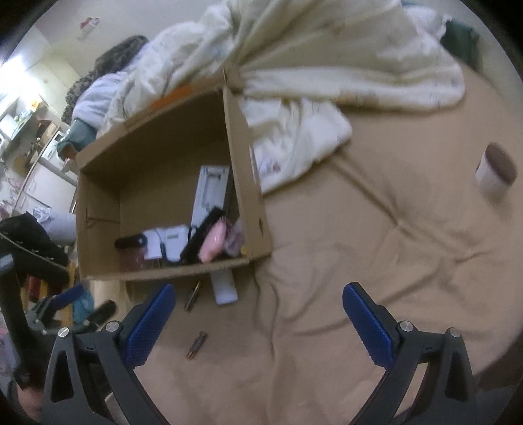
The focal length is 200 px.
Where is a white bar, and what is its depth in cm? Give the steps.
Pixel: (224, 288)
Edges: (212, 289), (235, 284)
Apparent size = √((235 - 212)² + (289 - 284)²) = 24 px
Real size ≈ 2.8 cm
Depth = focal length × real size / apparent size = 200 × 2.8 / 24 = 23.3 cm
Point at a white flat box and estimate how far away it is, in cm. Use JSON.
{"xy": [211, 190], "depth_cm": 25.8}
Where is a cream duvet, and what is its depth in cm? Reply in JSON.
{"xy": [311, 65], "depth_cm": 27.8}
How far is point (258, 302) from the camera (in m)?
0.222
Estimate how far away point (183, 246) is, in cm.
26.1
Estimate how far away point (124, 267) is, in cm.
29.3
